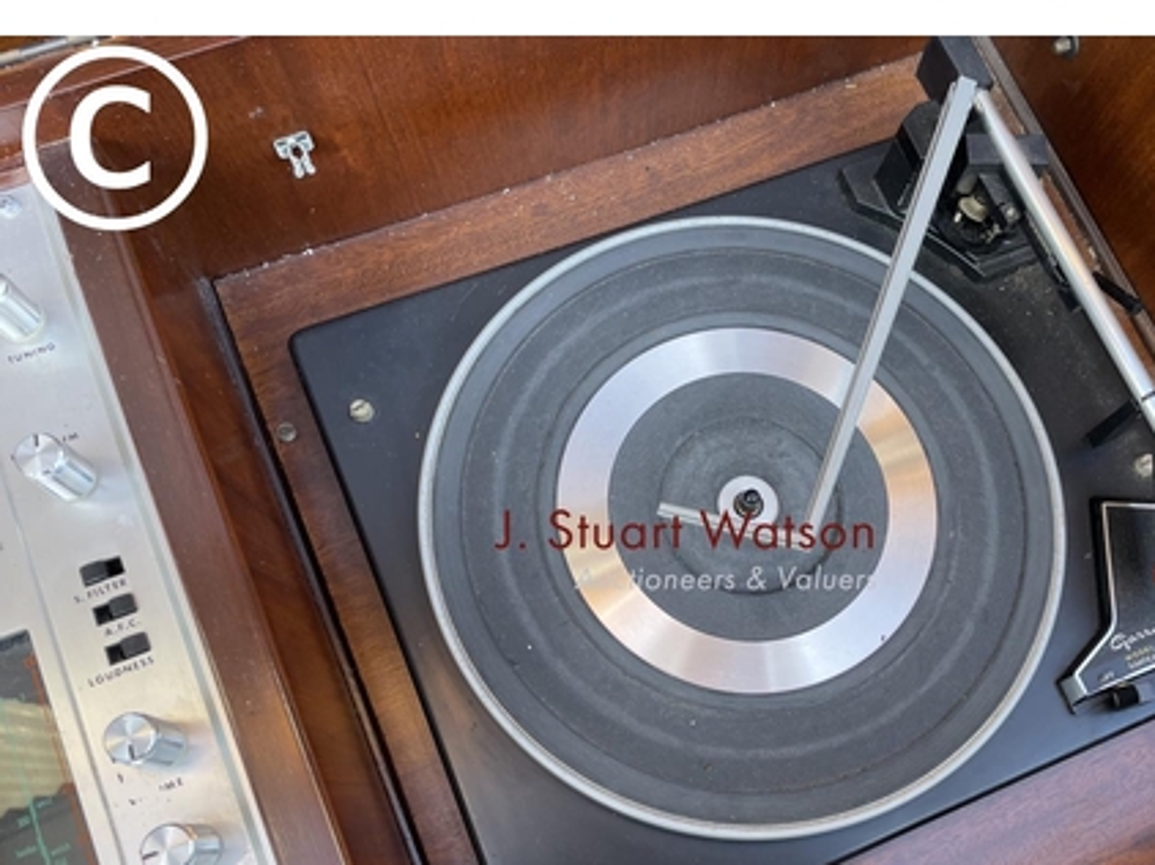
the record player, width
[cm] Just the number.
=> 32.5
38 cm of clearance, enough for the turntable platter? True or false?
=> true
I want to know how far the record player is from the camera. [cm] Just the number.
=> 73.0
